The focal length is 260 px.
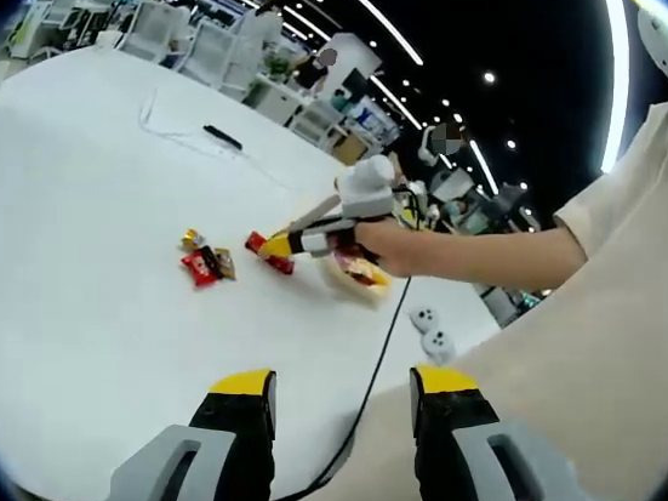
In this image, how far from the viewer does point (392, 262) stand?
326 millimetres

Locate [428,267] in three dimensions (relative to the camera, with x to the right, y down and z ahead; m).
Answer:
(0.118, 0.021, 0.307)

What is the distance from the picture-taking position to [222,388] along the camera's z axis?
0.272 ft

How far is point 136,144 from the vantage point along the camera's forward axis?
32.2 centimetres

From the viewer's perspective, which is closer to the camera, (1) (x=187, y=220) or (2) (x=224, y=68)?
(1) (x=187, y=220)

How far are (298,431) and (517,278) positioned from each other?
31.1 centimetres

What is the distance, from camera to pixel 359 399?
30.2cm

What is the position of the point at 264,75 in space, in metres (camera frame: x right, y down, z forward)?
(-0.830, -2.067, 2.465)

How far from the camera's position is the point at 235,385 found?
0.283 ft

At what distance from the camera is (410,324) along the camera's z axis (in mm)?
556

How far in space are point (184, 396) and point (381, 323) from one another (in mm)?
377

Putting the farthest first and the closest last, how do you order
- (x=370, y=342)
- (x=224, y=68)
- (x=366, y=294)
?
(x=224, y=68) > (x=366, y=294) > (x=370, y=342)

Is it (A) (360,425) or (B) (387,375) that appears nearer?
(A) (360,425)

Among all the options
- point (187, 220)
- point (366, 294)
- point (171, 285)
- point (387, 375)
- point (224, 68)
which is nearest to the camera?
point (171, 285)

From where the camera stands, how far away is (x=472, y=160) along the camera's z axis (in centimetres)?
464.2

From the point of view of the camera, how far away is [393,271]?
0.33 m

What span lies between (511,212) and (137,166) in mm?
2100

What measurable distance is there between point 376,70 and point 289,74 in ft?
10.36

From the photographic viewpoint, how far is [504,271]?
26.8cm

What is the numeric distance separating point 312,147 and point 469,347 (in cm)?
105.0

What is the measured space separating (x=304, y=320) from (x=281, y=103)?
110.35 inches

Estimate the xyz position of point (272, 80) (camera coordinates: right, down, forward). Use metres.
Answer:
(-0.759, -2.055, 2.569)

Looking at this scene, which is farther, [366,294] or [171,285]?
[366,294]
